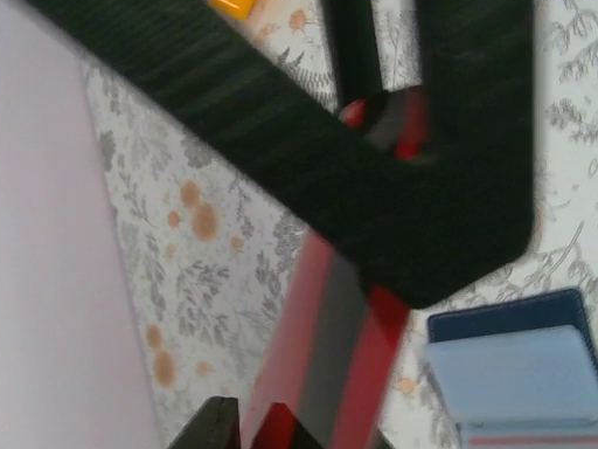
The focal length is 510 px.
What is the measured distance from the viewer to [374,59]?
107 mm

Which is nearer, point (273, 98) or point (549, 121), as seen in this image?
point (273, 98)

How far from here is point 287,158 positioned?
0.047m

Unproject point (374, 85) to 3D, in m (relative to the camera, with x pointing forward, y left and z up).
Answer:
(0.108, -0.016, 0.029)

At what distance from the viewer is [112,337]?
578 mm

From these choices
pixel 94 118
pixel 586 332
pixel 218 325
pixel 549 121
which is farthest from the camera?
pixel 94 118

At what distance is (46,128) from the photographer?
24.95 inches

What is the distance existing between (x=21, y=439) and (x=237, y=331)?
22.8cm

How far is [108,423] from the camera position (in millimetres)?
529

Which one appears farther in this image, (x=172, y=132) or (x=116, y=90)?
(x=116, y=90)

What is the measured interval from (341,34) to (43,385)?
20.27 inches

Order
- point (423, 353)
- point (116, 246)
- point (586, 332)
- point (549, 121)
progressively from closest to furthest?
point (586, 332) < point (549, 121) < point (423, 353) < point (116, 246)

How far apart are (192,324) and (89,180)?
9.94 inches

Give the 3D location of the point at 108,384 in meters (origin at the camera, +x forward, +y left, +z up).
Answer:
(0.548, 0.214, -0.178)

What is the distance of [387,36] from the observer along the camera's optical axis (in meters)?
0.415

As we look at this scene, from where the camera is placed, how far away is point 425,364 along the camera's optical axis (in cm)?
37.9

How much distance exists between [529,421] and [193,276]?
1.158 ft

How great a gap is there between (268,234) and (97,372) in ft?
0.842

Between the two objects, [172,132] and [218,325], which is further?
[172,132]

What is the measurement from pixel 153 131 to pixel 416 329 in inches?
15.44

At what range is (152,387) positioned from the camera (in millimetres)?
583

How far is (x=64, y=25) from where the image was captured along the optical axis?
41 mm

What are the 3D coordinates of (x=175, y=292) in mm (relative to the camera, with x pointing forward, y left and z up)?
(563, 140, -77)
